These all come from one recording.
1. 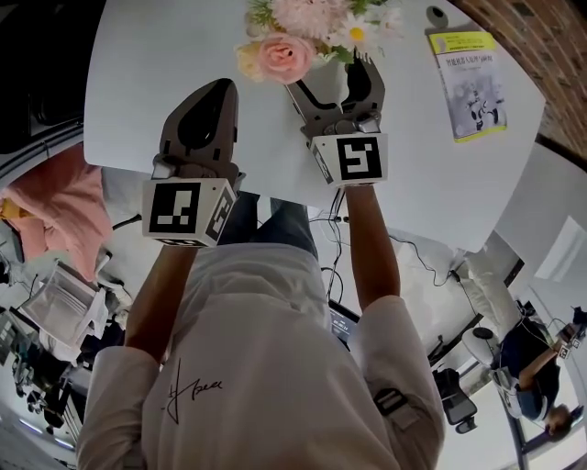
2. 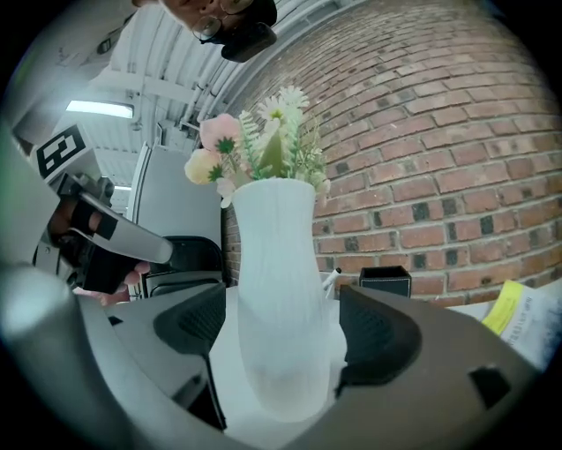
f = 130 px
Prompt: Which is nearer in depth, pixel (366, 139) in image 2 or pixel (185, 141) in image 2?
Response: pixel (366, 139) in image 2

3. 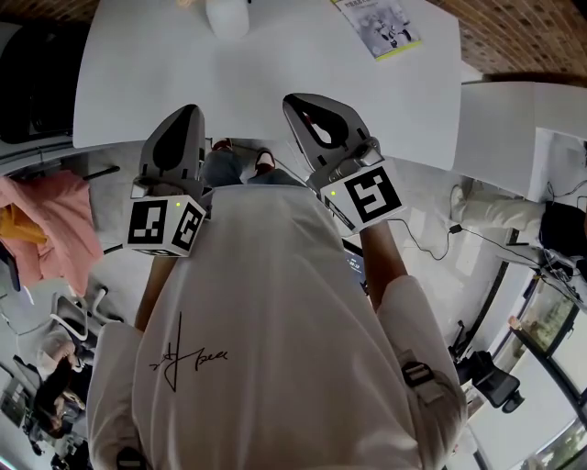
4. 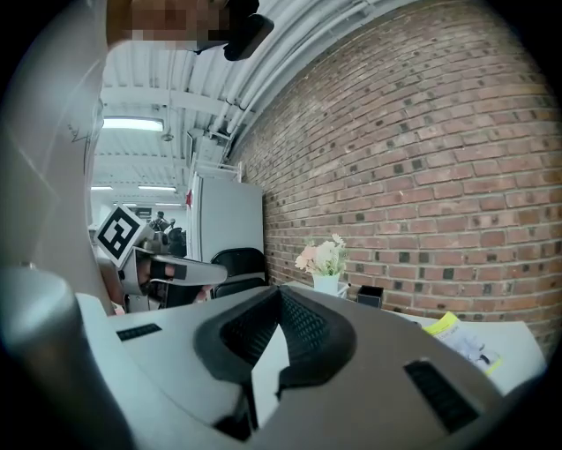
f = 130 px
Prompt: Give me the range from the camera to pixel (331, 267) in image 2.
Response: Looks like 391 mm.

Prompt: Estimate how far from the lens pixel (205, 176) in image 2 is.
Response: About 113 mm from the camera.

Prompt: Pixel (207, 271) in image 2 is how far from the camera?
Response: Depth: 683 mm.

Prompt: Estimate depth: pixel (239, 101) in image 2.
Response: Depth: 1010 mm.

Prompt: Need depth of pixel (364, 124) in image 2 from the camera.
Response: I'd estimate 312 mm.

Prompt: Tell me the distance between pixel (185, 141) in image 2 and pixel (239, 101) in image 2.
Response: Around 1322 mm, point to point.

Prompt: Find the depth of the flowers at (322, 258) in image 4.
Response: It's about 324 mm away.

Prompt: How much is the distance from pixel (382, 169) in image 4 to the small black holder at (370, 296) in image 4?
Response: 500 mm or so.

